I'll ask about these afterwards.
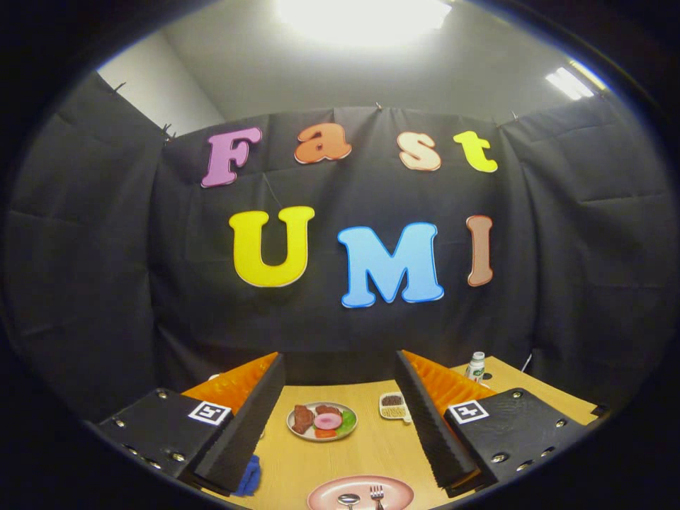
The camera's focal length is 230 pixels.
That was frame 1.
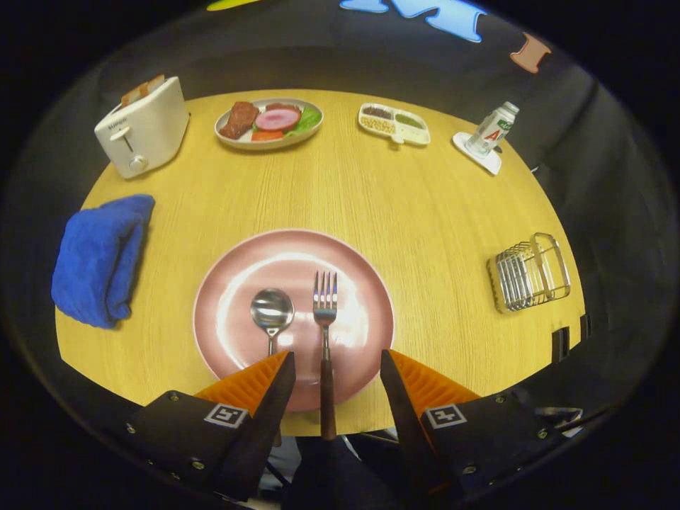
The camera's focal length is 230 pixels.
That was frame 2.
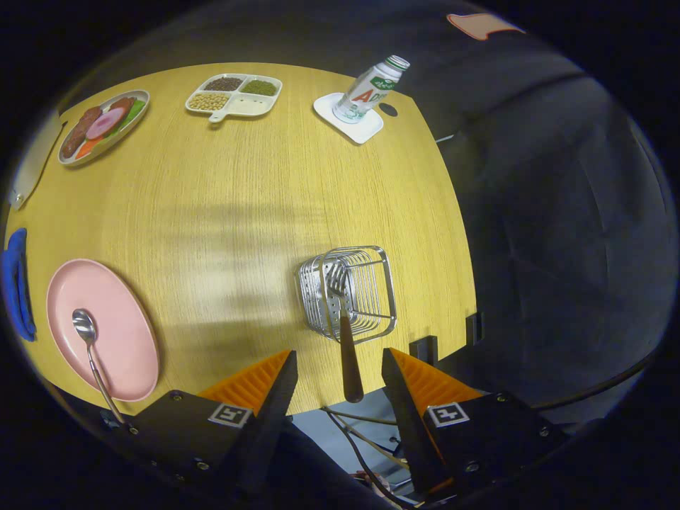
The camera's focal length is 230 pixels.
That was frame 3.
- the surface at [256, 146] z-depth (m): 0.309
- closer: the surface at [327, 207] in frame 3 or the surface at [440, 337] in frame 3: surface at [327, 207] in frame 3
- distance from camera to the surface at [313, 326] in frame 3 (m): 0.274
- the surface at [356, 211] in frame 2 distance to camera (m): 0.310
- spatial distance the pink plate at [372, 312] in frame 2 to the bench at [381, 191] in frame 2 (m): 0.207
